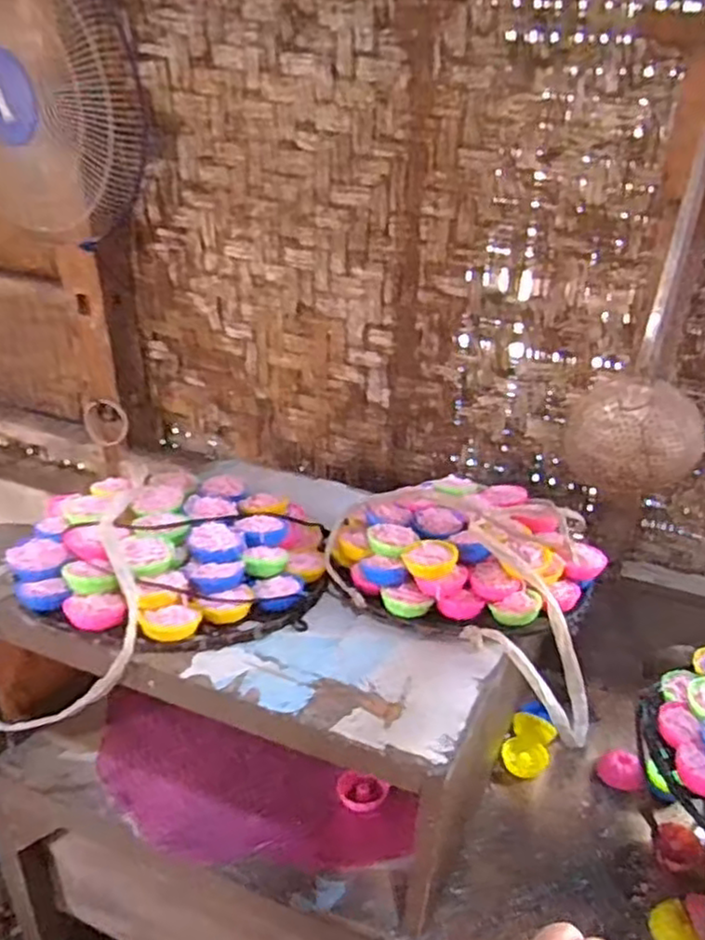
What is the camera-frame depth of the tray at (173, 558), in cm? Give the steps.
Edges: (6, 560), (324, 560)
Actual size across the view ≈ 37.9 cm
Apparent size = 324 − 6 = 318 px
Focal length ≈ 700 px
Depth = focal length × actual size / apparent size = 700 × 37.9 / 318 = 83.4 cm
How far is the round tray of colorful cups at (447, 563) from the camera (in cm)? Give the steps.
Edges: (325, 543), (608, 565)
Actual size across the view ≈ 36.3 cm
Apparent size = √((608 − 325)² + (565 − 543)²) = 284 px
Depth = focal length × actual size / apparent size = 700 × 36.3 / 284 = 89.5 cm
